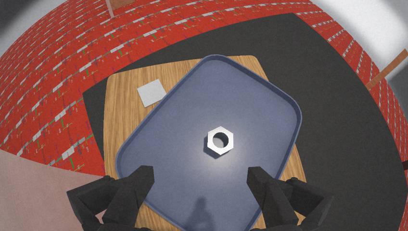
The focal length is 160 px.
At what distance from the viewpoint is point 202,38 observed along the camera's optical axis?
35.3cm

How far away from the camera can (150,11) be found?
1462mm

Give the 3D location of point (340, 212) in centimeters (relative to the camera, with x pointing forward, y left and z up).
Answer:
(19.9, -30.3, -21.5)

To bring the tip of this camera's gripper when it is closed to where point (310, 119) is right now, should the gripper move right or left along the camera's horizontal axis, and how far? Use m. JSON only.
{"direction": "right", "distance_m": 0.237}

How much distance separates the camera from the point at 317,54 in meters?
0.40

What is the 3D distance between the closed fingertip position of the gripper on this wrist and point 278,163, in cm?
19.2

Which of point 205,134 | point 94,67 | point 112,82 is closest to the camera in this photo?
point 205,134

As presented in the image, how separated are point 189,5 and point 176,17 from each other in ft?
1.11

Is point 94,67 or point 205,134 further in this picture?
point 94,67

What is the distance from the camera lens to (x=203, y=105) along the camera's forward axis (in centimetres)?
27.1

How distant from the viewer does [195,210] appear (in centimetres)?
19.9

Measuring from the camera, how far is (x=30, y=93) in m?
0.90

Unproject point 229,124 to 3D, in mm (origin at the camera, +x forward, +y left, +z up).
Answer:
(261, -44, -15)

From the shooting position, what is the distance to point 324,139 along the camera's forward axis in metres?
0.27

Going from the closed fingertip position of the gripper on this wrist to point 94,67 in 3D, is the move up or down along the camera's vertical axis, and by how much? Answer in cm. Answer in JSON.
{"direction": "up", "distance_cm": 45.9}

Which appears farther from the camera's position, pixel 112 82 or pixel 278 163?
pixel 112 82

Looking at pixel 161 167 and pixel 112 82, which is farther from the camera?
pixel 112 82

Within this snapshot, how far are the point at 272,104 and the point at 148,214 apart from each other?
0.29 meters

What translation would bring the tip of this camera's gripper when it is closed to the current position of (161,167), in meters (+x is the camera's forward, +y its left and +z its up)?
(0.116, 0.062, -0.035)

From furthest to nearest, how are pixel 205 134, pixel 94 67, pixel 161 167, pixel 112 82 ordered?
pixel 94 67, pixel 112 82, pixel 205 134, pixel 161 167

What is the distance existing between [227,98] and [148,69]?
0.17 meters

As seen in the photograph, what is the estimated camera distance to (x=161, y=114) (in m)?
0.26

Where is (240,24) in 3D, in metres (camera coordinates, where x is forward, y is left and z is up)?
(0.400, -0.107, 0.273)

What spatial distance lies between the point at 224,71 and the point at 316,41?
0.46 m

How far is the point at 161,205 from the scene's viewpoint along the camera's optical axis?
0.20 m

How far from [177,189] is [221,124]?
0.13 metres

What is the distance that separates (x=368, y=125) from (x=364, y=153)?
0.394 feet
